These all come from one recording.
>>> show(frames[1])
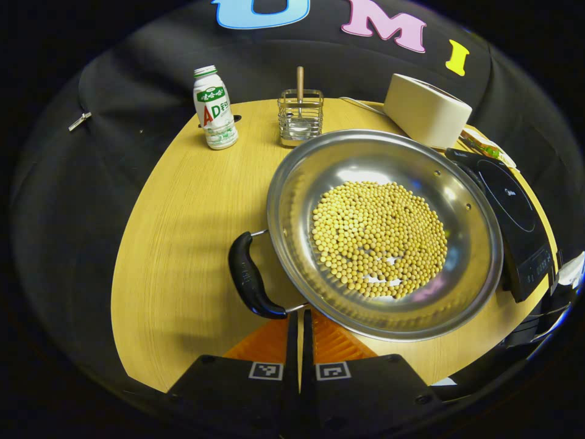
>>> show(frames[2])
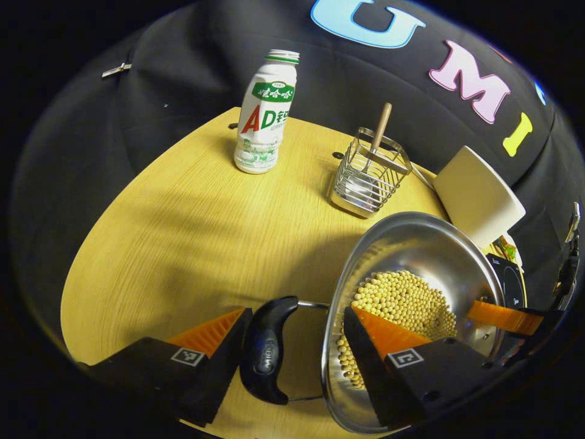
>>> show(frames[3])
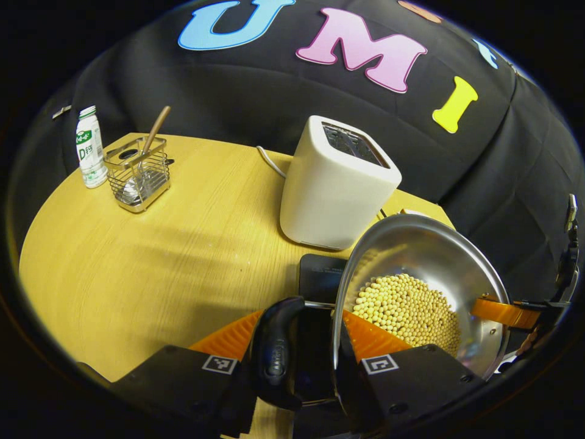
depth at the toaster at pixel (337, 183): 7.9 inches
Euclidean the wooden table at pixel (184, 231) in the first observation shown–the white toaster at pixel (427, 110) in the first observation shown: 20.0 inches
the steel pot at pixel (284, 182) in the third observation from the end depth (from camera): 7.5 inches
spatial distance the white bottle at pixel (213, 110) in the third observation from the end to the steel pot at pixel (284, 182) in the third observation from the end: 9.1 inches
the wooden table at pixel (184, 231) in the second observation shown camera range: 7.3 inches
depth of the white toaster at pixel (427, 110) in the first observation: 10.6 inches
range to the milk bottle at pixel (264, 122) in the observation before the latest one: 8.0 inches
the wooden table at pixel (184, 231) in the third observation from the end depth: 9.6 inches
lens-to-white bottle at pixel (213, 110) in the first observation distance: 10.7 inches
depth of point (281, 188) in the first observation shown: 7.4 inches
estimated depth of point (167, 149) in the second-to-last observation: 20.8 inches
